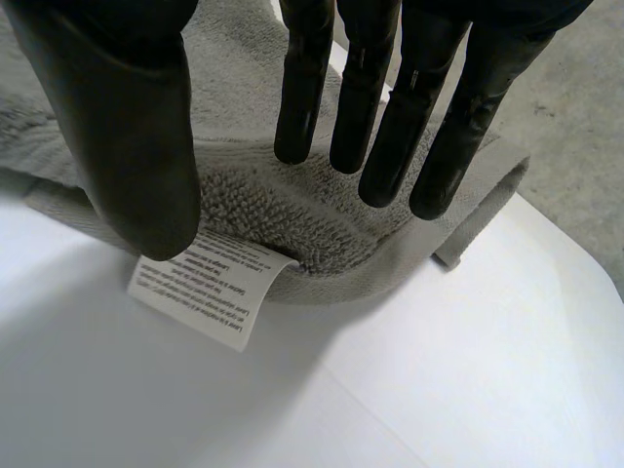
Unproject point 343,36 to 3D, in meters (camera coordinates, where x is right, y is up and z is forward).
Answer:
(0.057, 0.315, 0.619)

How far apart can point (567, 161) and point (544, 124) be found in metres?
0.064

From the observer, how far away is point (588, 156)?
1.766 ft

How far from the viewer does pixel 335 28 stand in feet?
2.036

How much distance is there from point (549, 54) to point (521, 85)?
0.048 m

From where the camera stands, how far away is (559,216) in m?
0.582

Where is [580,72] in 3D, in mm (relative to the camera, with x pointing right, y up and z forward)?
(364, 212, 509)

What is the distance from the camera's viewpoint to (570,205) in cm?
57.0

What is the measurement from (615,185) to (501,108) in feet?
0.625

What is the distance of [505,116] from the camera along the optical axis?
56.5 centimetres

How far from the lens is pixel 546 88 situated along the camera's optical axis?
0.531 meters

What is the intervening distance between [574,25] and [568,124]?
125mm

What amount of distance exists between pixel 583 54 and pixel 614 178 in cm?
17.7

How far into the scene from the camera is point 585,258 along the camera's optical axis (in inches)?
21.36

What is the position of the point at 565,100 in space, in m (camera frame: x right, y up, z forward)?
(0.357, 0.180, 0.527)

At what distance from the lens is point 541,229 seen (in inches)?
20.14

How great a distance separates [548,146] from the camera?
0.556m

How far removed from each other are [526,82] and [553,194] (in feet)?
0.558
